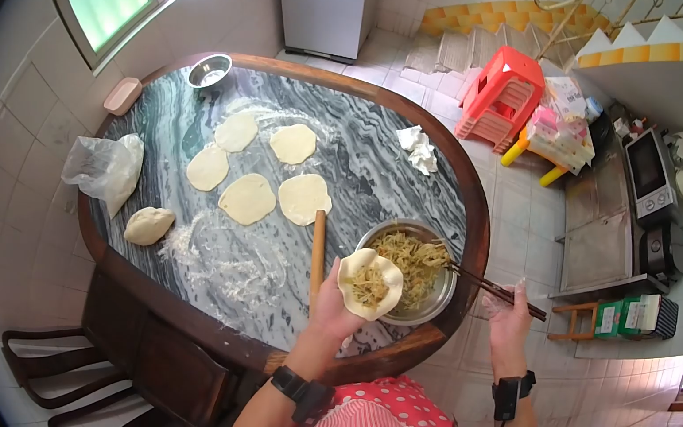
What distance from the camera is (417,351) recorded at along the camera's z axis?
0.510m

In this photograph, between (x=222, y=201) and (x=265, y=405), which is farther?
(x=222, y=201)

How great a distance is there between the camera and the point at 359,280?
1.398 feet

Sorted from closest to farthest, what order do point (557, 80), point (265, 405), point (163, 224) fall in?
point (265, 405) → point (163, 224) → point (557, 80)

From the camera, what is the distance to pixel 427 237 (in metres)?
0.585

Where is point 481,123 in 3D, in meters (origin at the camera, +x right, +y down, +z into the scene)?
(0.896, -0.590, 1.533)

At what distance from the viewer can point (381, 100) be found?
0.738 meters

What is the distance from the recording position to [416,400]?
0.350 m

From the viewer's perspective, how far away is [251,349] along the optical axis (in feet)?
1.643

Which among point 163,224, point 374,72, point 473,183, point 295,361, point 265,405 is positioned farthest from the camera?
point 374,72

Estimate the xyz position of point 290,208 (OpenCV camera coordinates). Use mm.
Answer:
(-114, -12, 608)

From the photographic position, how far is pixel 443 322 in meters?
0.539

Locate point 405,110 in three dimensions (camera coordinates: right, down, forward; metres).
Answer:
(0.178, -0.295, 0.727)

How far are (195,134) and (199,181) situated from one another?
0.167m

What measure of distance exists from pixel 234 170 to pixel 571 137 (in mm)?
1690

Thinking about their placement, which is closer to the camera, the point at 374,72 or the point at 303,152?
the point at 303,152

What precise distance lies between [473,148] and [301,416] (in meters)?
1.956

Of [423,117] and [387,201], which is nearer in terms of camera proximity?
[387,201]

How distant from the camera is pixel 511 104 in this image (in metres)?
1.325

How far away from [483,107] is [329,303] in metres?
1.549

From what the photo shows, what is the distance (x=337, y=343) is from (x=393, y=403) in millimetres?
129

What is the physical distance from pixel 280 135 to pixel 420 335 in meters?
0.585

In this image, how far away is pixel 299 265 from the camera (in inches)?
22.33
